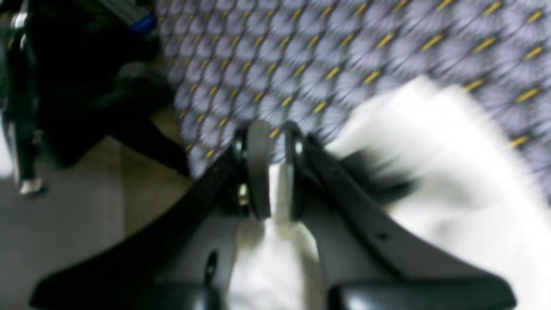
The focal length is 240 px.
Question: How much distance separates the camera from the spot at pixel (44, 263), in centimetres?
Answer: 100.5

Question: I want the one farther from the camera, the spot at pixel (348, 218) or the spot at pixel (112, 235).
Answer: spot at pixel (112, 235)

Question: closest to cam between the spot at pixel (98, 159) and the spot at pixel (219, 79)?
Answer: spot at pixel (219, 79)

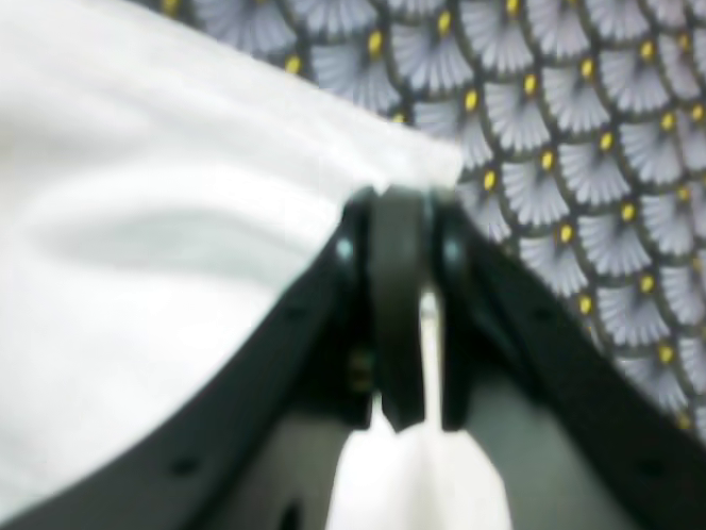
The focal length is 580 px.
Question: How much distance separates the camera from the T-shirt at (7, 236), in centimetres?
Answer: 16.5

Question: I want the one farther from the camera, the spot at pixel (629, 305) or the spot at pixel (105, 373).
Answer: spot at pixel (629, 305)

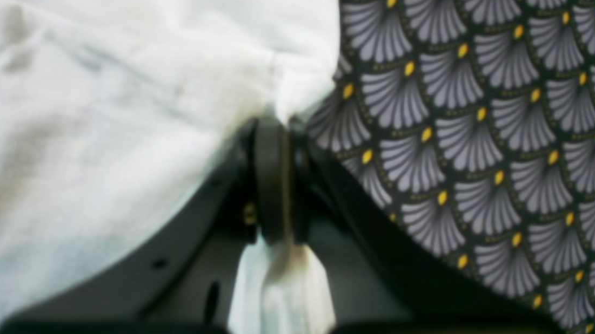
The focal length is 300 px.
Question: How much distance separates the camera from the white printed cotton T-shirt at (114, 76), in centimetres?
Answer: 9.6

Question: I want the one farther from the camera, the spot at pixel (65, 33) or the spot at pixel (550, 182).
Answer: spot at pixel (550, 182)

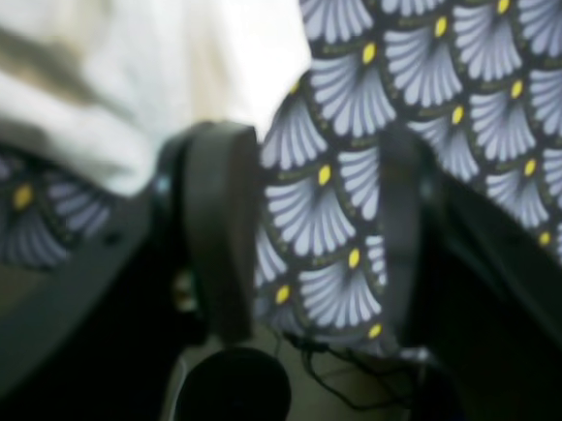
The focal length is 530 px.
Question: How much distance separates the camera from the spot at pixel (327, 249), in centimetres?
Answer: 17.2

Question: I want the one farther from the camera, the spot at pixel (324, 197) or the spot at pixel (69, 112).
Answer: spot at pixel (324, 197)

